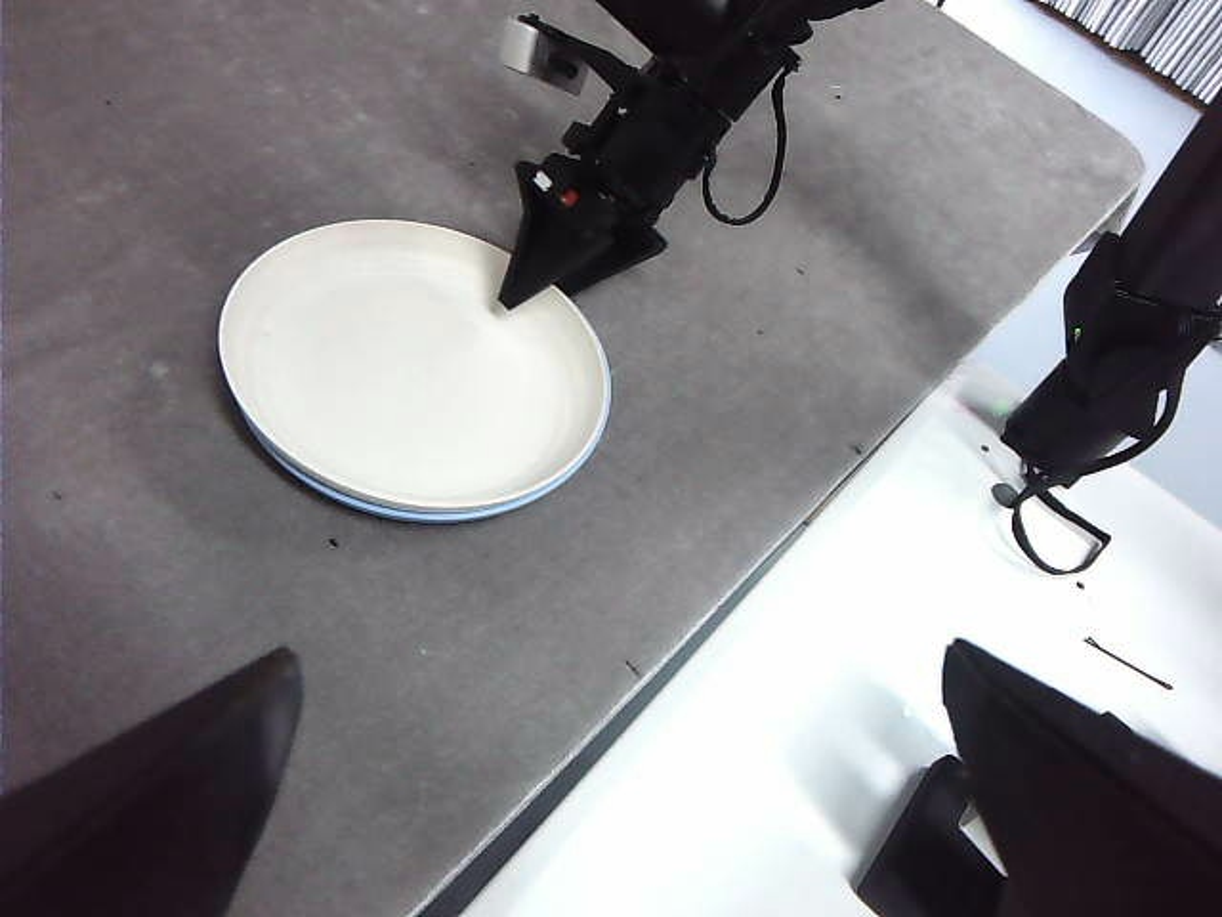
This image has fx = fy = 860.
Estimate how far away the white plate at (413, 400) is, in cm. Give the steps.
Actual size ≈ 20.9 cm
Edges: (230, 298), (595, 444)
Apparent size = sqrt((595 - 230)^2 + (444 - 298)^2) = 393 px
Depth = focal length * actual size / apparent size = 860 * 20.9 / 393 = 45.7 cm
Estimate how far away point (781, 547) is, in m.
0.496
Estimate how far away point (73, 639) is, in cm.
36.9
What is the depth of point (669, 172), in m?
0.493
